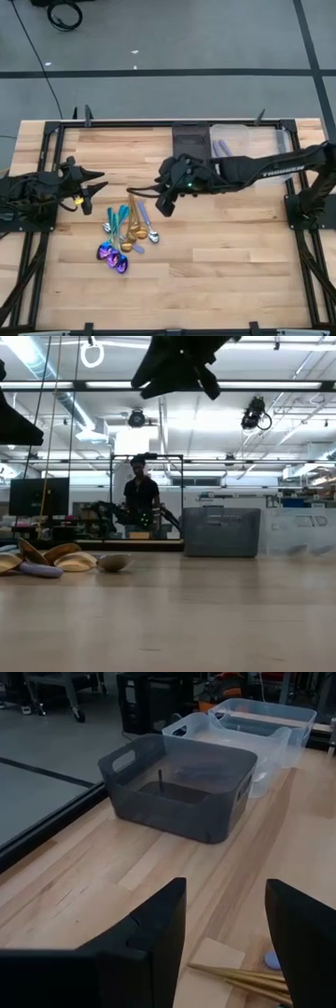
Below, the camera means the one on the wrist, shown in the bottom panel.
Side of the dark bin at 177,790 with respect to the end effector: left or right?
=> Left, judging by the image.
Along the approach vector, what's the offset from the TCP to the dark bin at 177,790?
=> Still 0.412 metres.
